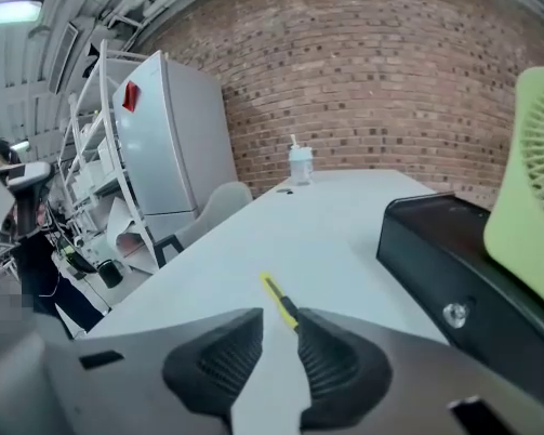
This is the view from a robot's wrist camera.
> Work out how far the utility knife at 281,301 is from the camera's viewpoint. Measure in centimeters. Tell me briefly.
From where the picture was taken, the utility knife at 281,301 is about 15.7cm away.
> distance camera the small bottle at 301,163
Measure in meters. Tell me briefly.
The small bottle at 301,163 has a depth from the camera of 0.623m.
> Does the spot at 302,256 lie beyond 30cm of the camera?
No
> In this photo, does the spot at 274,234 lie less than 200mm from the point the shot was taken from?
No
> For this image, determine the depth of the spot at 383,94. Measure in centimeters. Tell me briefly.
Looking through the camera, the spot at 383,94 is about 77.2cm away.
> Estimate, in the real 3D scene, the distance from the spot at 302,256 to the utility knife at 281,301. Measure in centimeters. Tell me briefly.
The Euclidean distance from the spot at 302,256 to the utility knife at 281,301 measures 8.8cm.
